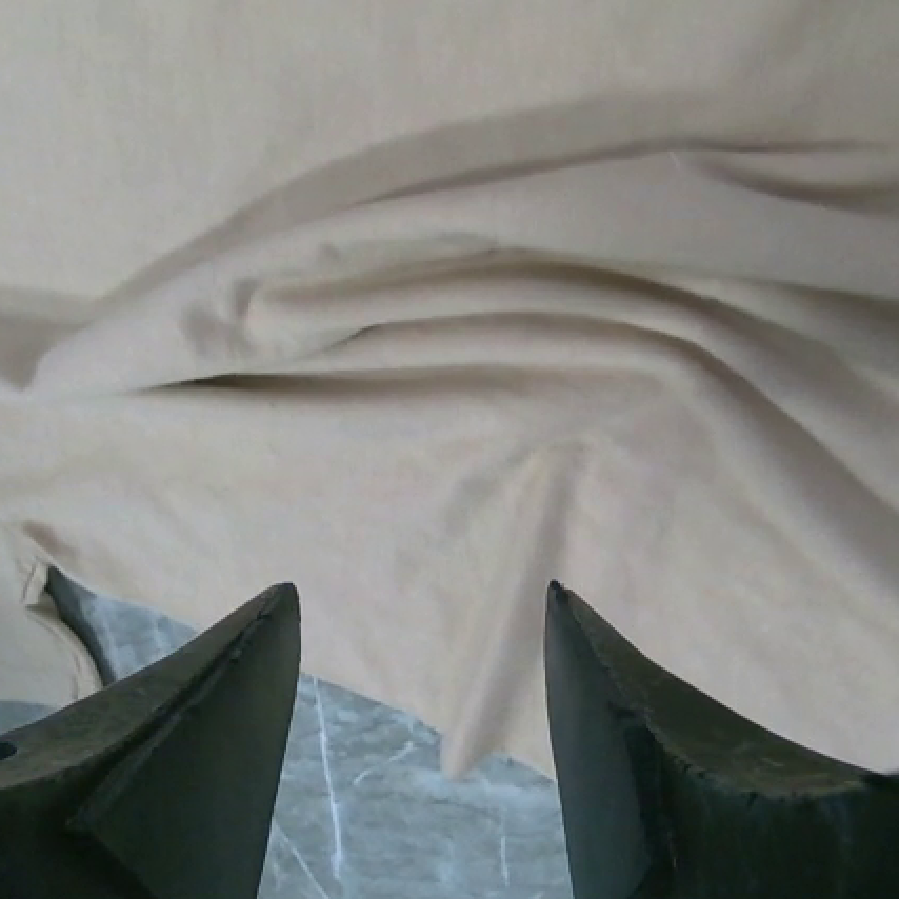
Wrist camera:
In this image, the tan cloth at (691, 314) sits on the gripper's right.
Moving straight along its axis, the tool tip reaches the level of the tan cloth after 7cm.
